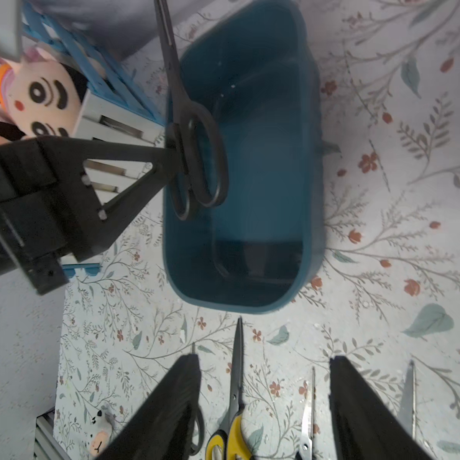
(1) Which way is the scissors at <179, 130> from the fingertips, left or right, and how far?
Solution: 7 centimeters to the left
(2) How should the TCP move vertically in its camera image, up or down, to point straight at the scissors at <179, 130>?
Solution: Up
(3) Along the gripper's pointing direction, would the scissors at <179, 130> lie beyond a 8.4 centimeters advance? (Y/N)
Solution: Y
